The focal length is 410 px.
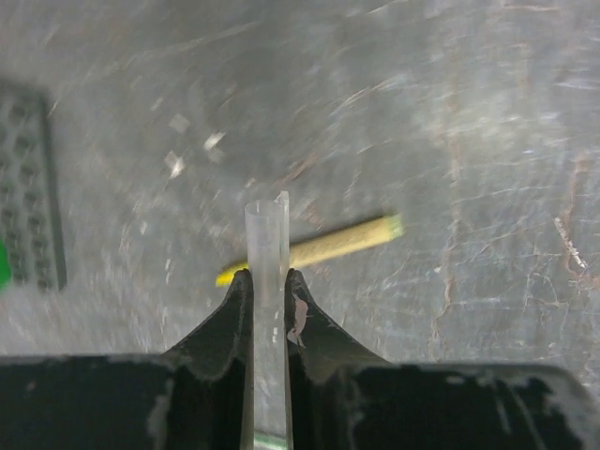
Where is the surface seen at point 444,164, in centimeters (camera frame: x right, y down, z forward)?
(6.3, -2.6, 18.1)

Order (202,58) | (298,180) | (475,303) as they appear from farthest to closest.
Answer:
1. (475,303)
2. (298,180)
3. (202,58)

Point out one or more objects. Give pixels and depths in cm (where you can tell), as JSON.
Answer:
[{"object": "clear tubular cap", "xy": [266, 239]}, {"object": "tan-yellow pen", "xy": [332, 244], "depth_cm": 20.0}]

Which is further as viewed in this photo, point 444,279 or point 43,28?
point 444,279

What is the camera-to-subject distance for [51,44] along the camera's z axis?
0.569ft

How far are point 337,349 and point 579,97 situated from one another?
0.484 ft

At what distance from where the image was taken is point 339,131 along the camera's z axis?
0.18 meters

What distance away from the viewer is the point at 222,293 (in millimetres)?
239

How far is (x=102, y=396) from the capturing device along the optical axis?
32 millimetres

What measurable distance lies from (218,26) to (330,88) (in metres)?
0.05

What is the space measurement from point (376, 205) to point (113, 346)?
214 millimetres

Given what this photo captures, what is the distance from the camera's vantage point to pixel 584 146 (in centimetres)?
16.9

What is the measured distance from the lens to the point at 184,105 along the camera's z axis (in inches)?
7.13

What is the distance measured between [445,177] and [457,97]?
0.116 feet

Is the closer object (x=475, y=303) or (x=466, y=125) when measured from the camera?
(x=466, y=125)

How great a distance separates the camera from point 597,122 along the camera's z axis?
0.538ft

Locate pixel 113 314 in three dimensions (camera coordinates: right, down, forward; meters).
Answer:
(-0.125, 0.060, 0.264)

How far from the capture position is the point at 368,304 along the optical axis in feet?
0.75
